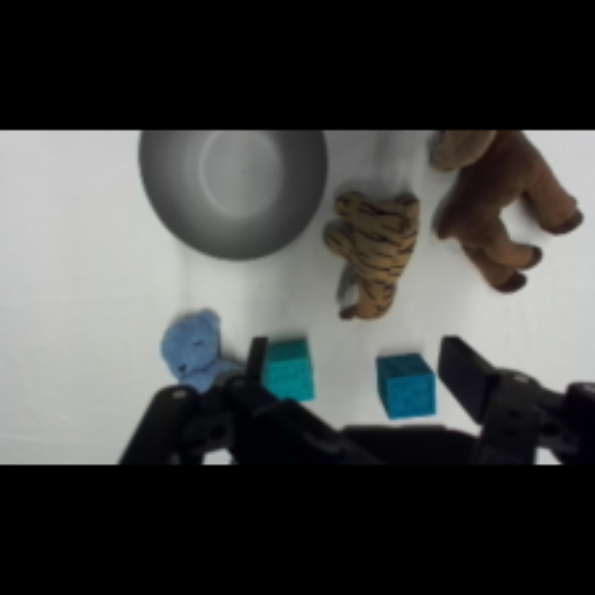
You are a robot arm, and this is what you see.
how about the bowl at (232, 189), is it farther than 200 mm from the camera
Yep
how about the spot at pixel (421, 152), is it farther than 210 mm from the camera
Yep
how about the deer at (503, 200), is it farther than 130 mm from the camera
Yep
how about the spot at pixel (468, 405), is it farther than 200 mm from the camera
Nope
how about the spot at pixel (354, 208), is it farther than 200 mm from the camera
Yep
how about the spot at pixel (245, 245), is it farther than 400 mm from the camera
Nope
